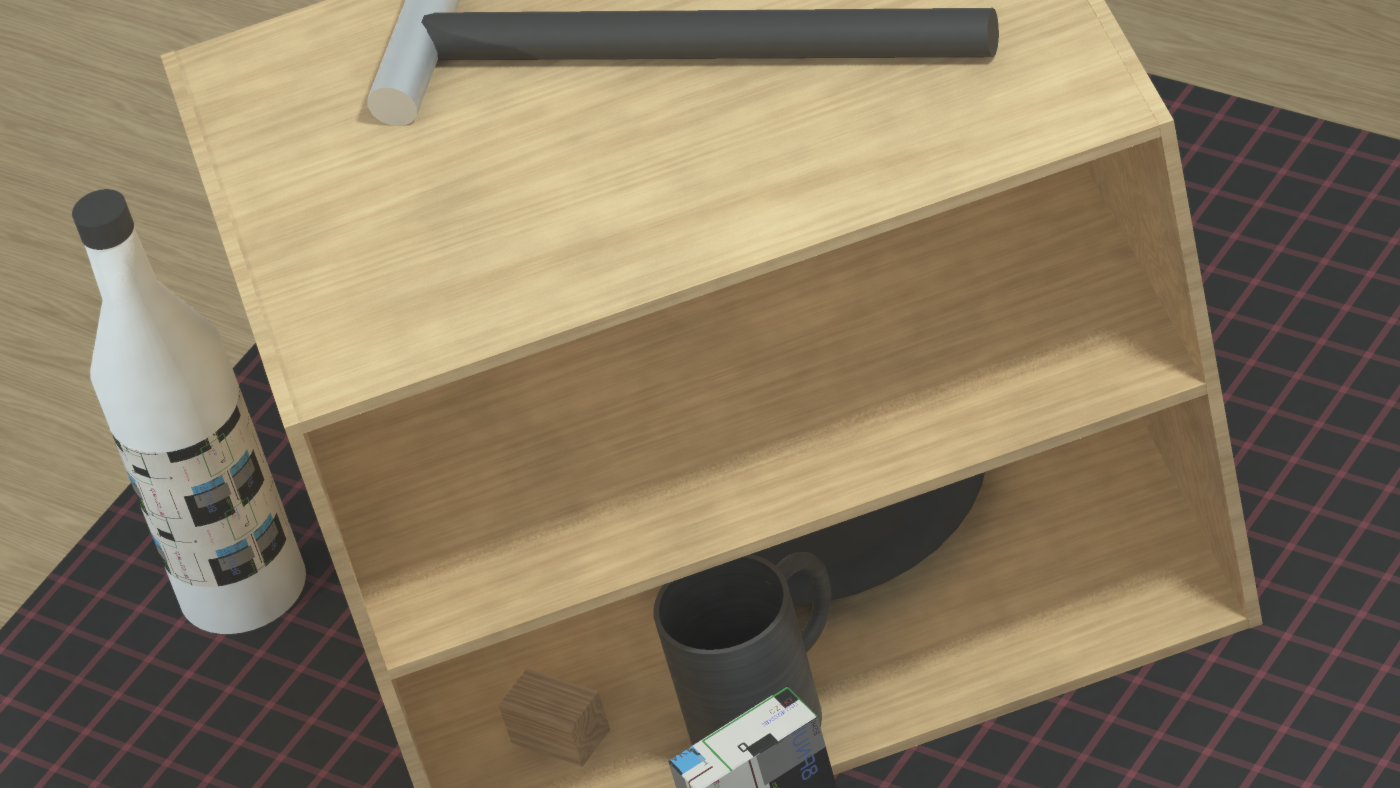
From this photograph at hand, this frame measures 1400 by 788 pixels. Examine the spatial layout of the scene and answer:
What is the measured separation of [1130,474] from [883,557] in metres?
0.149

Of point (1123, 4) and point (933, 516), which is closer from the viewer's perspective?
point (933, 516)

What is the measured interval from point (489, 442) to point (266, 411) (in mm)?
367

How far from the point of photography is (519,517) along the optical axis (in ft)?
8.620

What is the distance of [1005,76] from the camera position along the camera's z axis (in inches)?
99.32

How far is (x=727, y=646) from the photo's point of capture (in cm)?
274.2

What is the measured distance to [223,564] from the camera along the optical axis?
9.315ft

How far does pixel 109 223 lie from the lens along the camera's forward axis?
2.690m

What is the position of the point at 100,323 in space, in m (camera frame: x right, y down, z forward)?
(-0.330, -0.039, 2.751)

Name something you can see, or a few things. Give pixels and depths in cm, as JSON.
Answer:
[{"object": "mug", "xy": [739, 637], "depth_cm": 273.9}, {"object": "hammer", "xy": [661, 39], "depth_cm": 256.7}]

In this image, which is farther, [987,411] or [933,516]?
[933,516]

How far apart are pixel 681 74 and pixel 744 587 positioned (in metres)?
0.304

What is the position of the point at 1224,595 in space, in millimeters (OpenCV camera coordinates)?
(287, 110, 2737)

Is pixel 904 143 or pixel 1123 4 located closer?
pixel 904 143

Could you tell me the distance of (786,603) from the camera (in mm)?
2660

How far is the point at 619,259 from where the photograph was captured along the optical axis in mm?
2482

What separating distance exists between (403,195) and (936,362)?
0.306 m

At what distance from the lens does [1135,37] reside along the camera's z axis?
4556 mm
